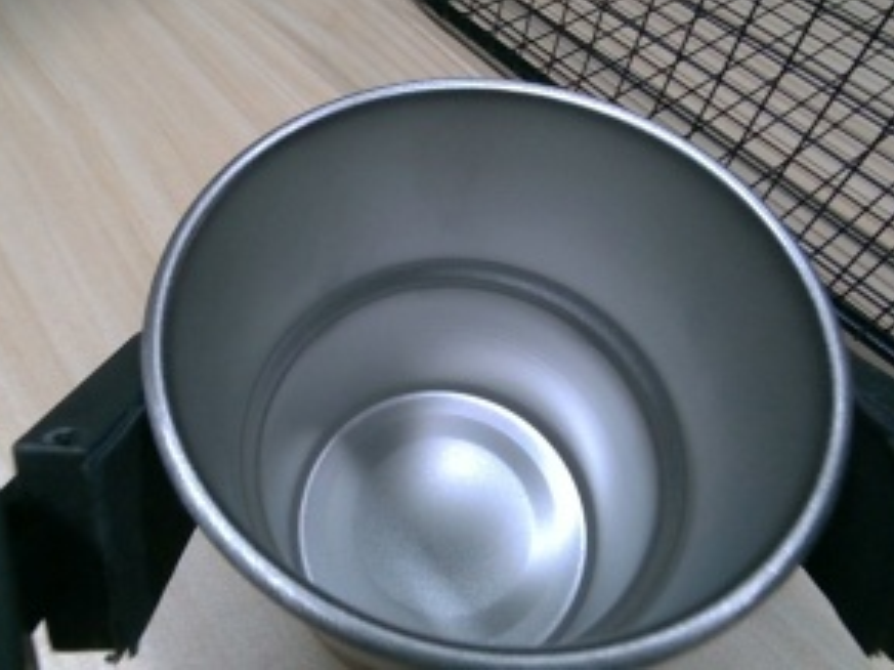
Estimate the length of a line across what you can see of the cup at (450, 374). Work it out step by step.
True size: about 6.8 cm
Endpoints: (145, 374), (849, 374)
Apparent size = 849 - 145 = 704 px
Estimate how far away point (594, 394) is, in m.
0.11
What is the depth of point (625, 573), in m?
0.10
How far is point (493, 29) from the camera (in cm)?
24.8
